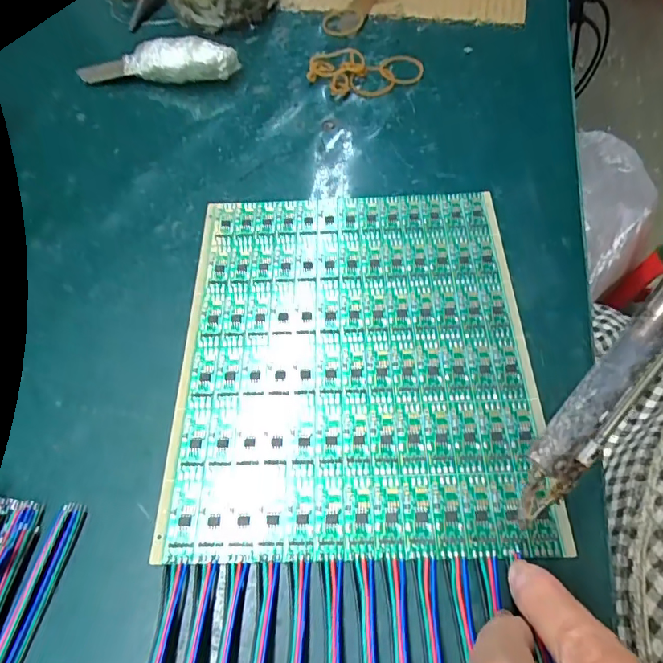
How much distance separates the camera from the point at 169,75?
0.342 metres

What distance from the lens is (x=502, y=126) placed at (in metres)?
0.308

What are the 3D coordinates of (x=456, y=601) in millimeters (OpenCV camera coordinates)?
(46, 100, 175)

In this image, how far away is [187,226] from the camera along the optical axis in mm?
281

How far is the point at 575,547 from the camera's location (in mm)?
182

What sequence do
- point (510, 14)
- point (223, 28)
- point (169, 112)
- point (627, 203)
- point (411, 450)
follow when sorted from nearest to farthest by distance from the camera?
point (411, 450)
point (169, 112)
point (223, 28)
point (510, 14)
point (627, 203)

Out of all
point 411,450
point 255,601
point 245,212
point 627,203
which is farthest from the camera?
point 627,203

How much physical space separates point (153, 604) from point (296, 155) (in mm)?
256

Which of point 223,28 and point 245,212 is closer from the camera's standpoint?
point 245,212

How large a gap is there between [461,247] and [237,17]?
26.7cm

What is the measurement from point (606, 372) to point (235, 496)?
0.490 feet

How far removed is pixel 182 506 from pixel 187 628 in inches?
1.75

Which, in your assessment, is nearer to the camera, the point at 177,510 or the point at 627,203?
the point at 177,510

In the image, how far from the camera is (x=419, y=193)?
28.2 centimetres

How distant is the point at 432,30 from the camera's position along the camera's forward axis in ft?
1.210

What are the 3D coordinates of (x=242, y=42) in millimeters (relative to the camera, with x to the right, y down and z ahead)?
(-69, -224, 375)

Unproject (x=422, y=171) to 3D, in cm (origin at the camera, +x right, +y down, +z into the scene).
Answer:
(5.6, -9.9, 29.6)

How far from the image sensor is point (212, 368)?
23.2 cm

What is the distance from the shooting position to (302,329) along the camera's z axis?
24.0 centimetres

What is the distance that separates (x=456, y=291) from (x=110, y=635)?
0.212 m

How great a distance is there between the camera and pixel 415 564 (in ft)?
0.600

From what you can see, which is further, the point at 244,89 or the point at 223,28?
the point at 223,28

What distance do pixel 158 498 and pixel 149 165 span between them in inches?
8.26
